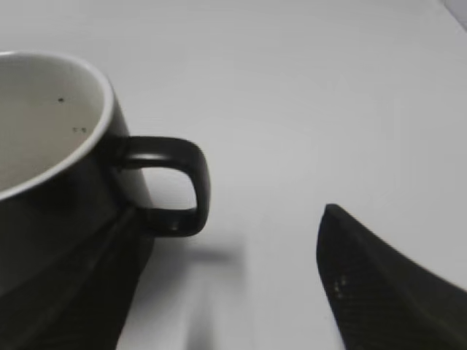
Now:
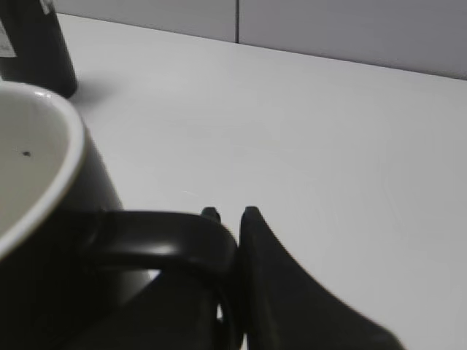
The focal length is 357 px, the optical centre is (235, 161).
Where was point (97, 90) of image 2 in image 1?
out of view
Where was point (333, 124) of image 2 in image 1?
[202, 36]
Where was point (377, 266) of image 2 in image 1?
[254, 133]
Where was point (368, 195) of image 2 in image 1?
[239, 85]
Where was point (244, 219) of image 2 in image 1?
on the gripper
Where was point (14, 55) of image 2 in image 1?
out of view
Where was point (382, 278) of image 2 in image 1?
[259, 141]
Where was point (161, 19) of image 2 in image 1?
out of view
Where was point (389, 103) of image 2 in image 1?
[246, 12]
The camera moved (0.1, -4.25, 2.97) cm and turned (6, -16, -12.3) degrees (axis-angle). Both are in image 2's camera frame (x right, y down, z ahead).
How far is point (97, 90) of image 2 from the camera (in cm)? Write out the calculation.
Same point in image 1: out of view, so can't triangulate
Depth ≈ 33.5 cm
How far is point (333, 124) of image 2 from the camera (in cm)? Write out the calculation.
Same point in image 1: (202, 36)
Lens distortion: small
Corrected for the turn = (202, 36) rotated by (-6, 16, 12.3) degrees = (325, 81)
Disparity in y = 81 - 124 = -43 px
Pixels from centre = 81 - 161 = -80 px
Depth = (focal length · move down - pixels from centre · move ahead) / disparity = (357 · (-4.25) - (-80) · 2.97) / (-43) = (-1517.25 - (-237.6)) / (-43) = -1279.65 / (-43) = 29.8 cm
